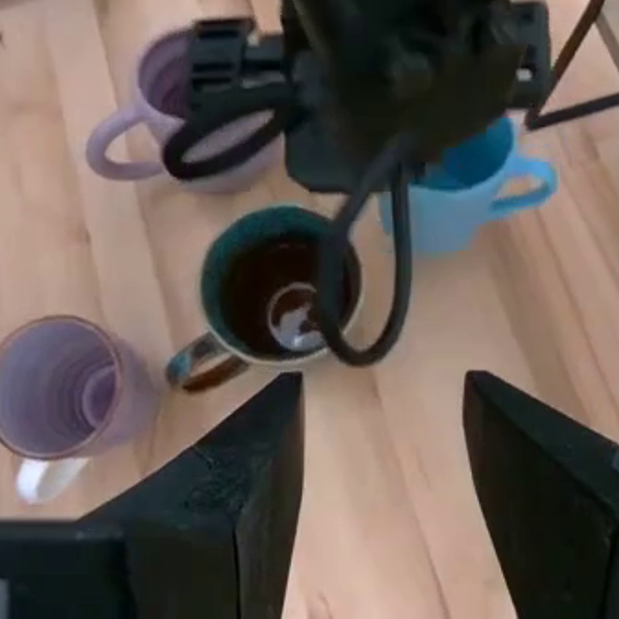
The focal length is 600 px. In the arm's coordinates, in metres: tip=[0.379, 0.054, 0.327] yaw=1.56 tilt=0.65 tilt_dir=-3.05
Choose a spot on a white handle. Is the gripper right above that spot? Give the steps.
White handle: at (46, 478)
Spot straight below the gripper: (386, 449)
Gap right in the image ≈ -0.207 m
Gap up in the image ≈ -0.020 m
Image right, in the arm's axes = (cos(yaw), sin(yaw)) = (cos(1.56), sin(1.56)) = (0.011, 1.000)
Image up, in the arm's axes = (-sin(yaw), cos(yaw)) = (-1.000, 0.011)
Move = gap right × image right + gap up × image up = -0.207 × (0.011, 1.000) + (-0.020) × (-1.000, 0.011) = (0.018, -0.207) m
New position = tip + move = (0.379, 0.054) + (0.018, -0.207) = (0.397, -0.153) m
Length of the move = √(0.018² + (-0.207)²) = 0.208 m
Lined up (within 0.02 m)? 0.208 ≥ 0.02, so no
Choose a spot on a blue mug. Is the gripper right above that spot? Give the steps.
Blue mug: at (455, 203)
Spot straight below the gripper: (386, 449)
Gap right in the image ≈ 0.044 m
Gap up in the image ≈ 0.141 m
Image right, in the arm's axes = (cos(yaw), sin(yaw)) = (cos(1.56), sin(1.56)) = (0.011, 1.000)
Image up, in the arm's axes = (-sin(yaw), cos(yaw)) = (-1.000, 0.011)
Move = gap right × image right + gap up × image up = 0.044 × (0.011, 1.000) + 0.141 × (-1.000, 0.011) = (-0.141, 0.046) m
New position = tip + move = (0.379, 0.054) + (-0.141, 0.046) = (0.238, 0.100) m
Length of the move = √((-0.141)² + 0.046²) = 0.148 m
Lined up (within 0.02 m)? 0.148 ≥ 0.02, so no
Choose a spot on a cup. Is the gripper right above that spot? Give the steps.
Cup: at (70, 398)
Spot straight below the gripper: (386, 449)
Gap right in the image ≈ -0.227 m
Gap up in the image ≈ 0.034 m
Image right, in the arm's axes = (cos(yaw), sin(yaw)) = (cos(1.56), sin(1.56)) = (0.011, 1.000)
Image up, in the arm's axes = (-sin(yaw), cos(yaw)) = (-1.000, 0.011)
Move = gap right × image right + gap up × image up = -0.227 × (0.011, 1.000) + 0.034 × (-1.000, 0.011) = (-0.036, -0.227) m
New position = tip + move = (0.379, 0.054) + (-0.036, -0.227) = (0.343, -0.173) m
Length of the move = √((-0.036)² + (-0.227)²) = 0.230 m
Lined up (within 0.02 m)? 0.230 ≥ 0.02, so no
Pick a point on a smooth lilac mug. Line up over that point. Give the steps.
Smooth lilac mug: at (157, 109)
Spot straight below the gripper: (386, 449)
Gap right in the image ≈ -0.160 m
Gap up in the image ≈ 0.232 m
Image right, in the arm's axes = (cos(yaw), sin(yaw)) = (cos(1.56), sin(1.56)) = (0.011, 1.000)
Image up, in the arm's axes = (-sin(yaw), cos(yaw)) = (-1.000, 0.011)
Move = gap right × image right + gap up × image up = -0.160 × (0.011, 1.000) + 0.232 × (-1.000, 0.011) = (-0.234, -0.157) m
New position = tip + move = (0.379, 0.054) + (-0.234, -0.157) = (0.145, -0.103) m
Length of the move = √((-0.234)² + (-0.157)²) = 0.282 m
Lined up already (within 0.02 m)? 0.282 ≥ 0.02, so no
